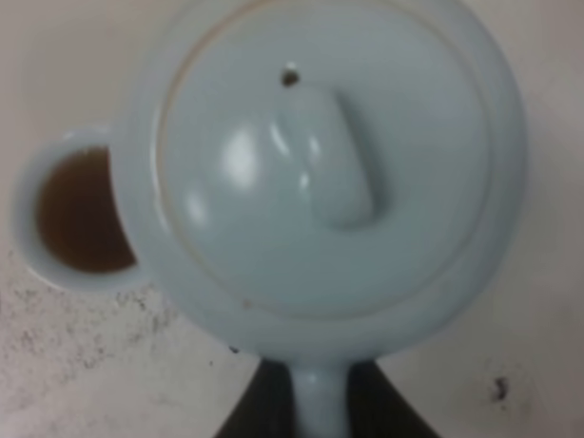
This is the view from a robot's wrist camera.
The spot at (113, 428) — depth (centimetres)? Tell me briefly.
I'd say 21.9 cm.
If you measured from the camera, how much farther would the spot at (169, 330) be than the spot at (399, 411) (centimetres)? Tell me briefly.
The spot at (169, 330) is 13.5 cm farther back.
how far away is the spot at (26, 386) from the camera in this shot
[centimetres] Tell me briefly.
Approximately 21.9 cm.
What depth would a depth sensor at the camera report for the spot at (568, 174) (centimetres)? Tell me briefly.
Its depth is about 25.3 cm.
